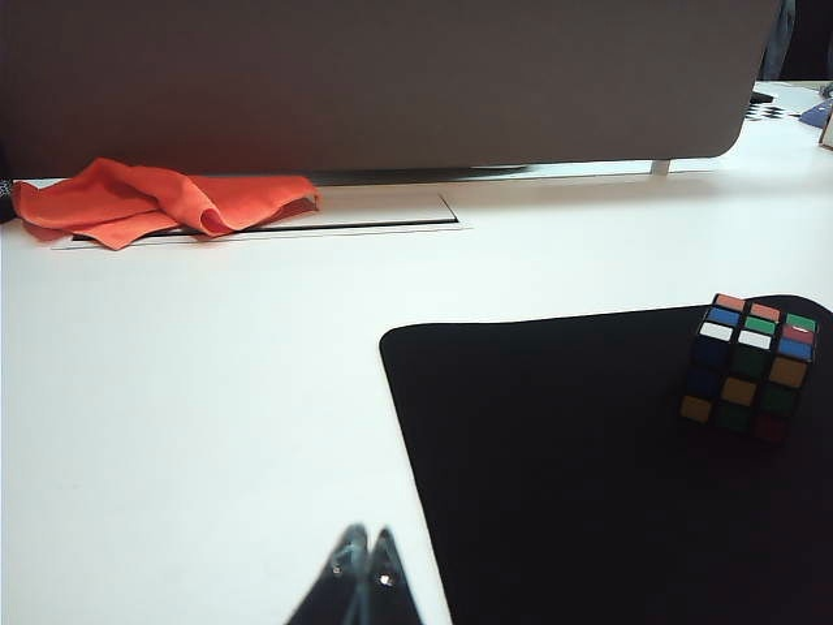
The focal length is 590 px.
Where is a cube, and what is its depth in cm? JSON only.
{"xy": [752, 350], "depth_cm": 31.9}
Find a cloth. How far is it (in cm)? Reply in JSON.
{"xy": [117, 202], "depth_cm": 61.7}
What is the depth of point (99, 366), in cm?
38.8
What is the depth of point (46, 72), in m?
0.59
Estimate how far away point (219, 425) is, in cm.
34.4
